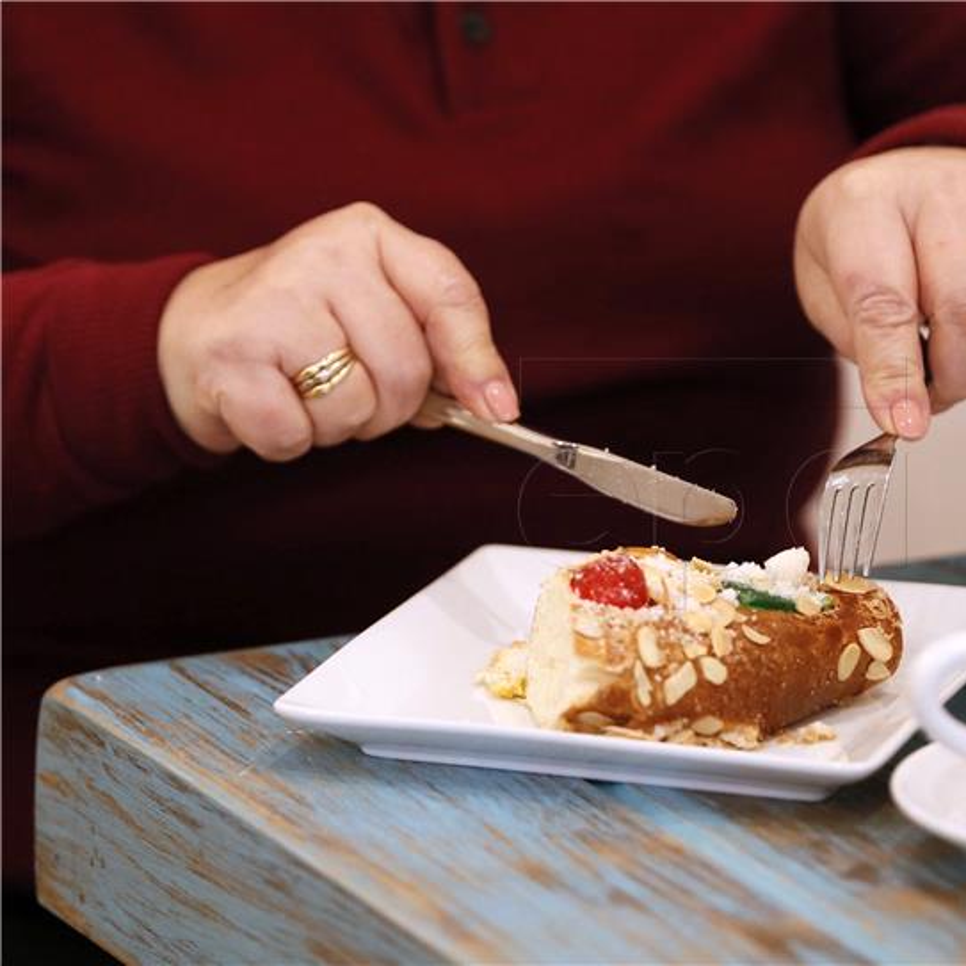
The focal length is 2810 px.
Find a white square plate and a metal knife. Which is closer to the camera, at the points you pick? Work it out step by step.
White square plate: pixel (500, 733), depth: about 87.3 cm
Metal knife: pixel (595, 468), depth: about 100.6 cm
Depths: 87.3 < 100.6
Answer: white square plate
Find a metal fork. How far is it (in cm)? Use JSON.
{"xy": [854, 507], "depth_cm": 96.3}
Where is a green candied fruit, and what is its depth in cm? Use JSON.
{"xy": [771, 600], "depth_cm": 92.3}
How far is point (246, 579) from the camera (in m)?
1.278
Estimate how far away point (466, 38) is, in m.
1.269
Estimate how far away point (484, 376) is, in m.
1.064
